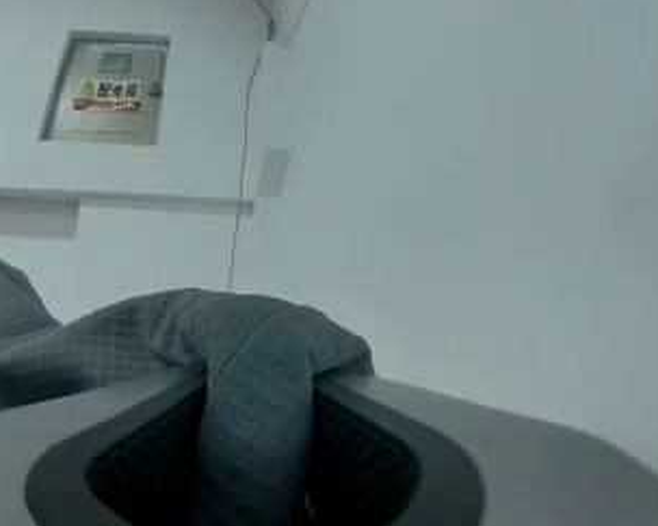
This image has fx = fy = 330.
> distance camera pixel <204, 185>
Round it.
110cm
> Of pixel <425, 33> and pixel <61, 297>, which lies nearer to the camera?
pixel <425, 33>
> For this photo, is pixel <252, 410> or pixel <262, 57> closer to the camera?
pixel <252, 410>
> distance from camera to pixel <548, 46>? Round it.
32cm
> Check whether the distance from the camera to pixel <128, 254> exceeds 50cm. Reply YES or NO.
YES
> Estimate the true distance between pixel <61, 297> and pixel <262, 57>. Round it.
127cm
